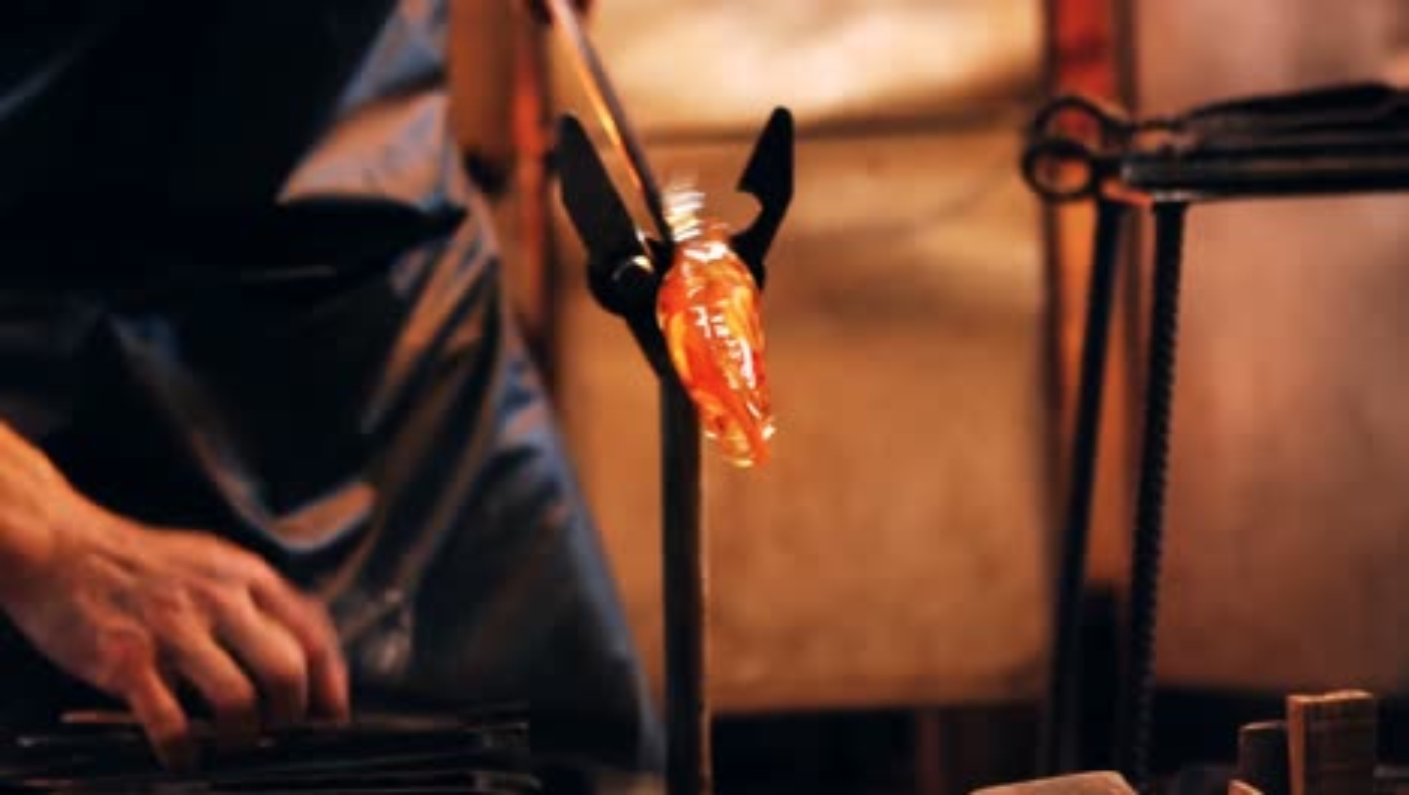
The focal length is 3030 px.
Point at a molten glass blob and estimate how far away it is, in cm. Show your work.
Pixel: (715, 332)
Edge pixels: (681, 191), (748, 465)
Apparent size = √((748 - 681)² + (465 - 191)²) = 282 px
Physical size ≈ 13.3 cm
Depth = focal length · physical size / apparent size = 3030 · 13.3 / 282 = 142.9 cm
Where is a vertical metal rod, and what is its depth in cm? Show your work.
Pixel: (1082, 495)
Edge pixels: (1052, 772), (1112, 206)
Apparent size = √((1112 - 1052)² + (772 - 206)²) = 569 px
Physical size ≈ 40.6 cm
Depth = focal length · physical size / apparent size = 3030 · 40.6 / 569 = 216.2 cm
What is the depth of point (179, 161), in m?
2.058
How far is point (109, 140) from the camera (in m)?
2.044
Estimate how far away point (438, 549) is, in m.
2.159
